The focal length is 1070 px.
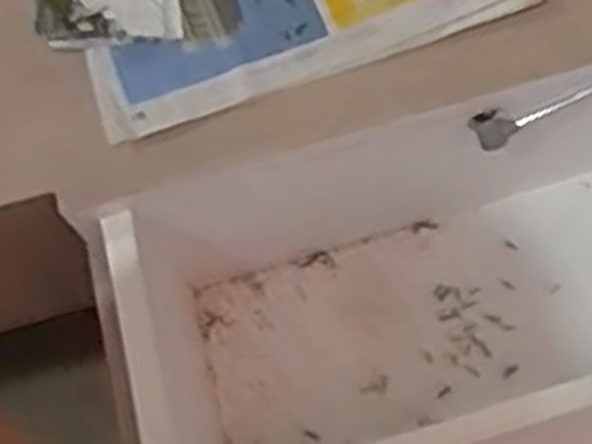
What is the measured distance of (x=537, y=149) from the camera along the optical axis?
2.684 ft

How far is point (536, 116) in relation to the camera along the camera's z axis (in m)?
0.723

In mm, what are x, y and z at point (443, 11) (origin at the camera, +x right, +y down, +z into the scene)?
(103, -147, 732)

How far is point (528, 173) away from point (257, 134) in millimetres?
244

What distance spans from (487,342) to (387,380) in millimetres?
83

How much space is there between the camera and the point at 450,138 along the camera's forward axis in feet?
2.476

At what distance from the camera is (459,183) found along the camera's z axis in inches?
32.92

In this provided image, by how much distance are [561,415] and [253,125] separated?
0.284m

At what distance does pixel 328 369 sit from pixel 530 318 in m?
0.163

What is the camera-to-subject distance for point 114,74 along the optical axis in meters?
0.759

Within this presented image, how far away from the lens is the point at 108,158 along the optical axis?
0.733m

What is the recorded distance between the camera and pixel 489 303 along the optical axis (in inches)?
32.85

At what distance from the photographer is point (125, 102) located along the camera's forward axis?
0.754 metres

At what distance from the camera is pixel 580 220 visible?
85.0 centimetres

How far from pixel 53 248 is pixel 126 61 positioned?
5.61 inches

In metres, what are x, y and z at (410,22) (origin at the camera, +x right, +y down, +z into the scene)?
(0.080, -0.139, 0.735)

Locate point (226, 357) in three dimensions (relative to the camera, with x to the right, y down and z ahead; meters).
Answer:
(-0.051, 0.104, 0.854)

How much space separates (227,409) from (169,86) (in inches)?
10.23
